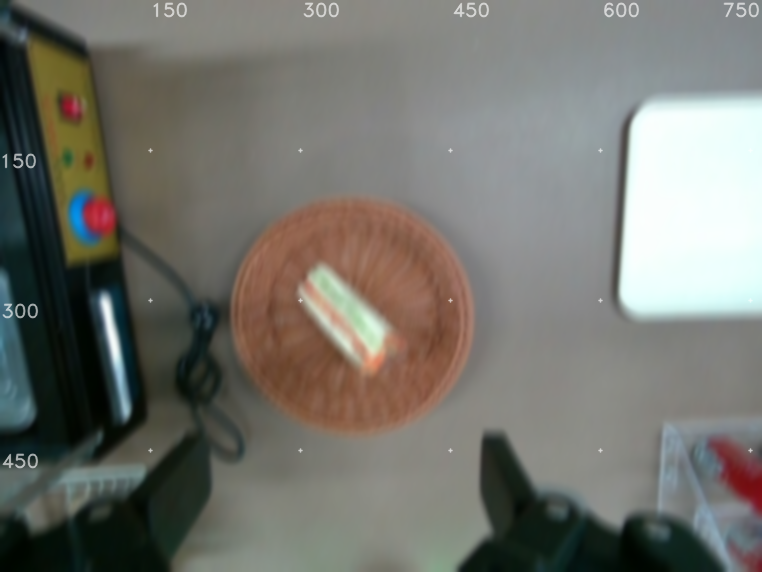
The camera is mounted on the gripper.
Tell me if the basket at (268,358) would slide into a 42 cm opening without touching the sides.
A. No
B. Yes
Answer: B. Yes
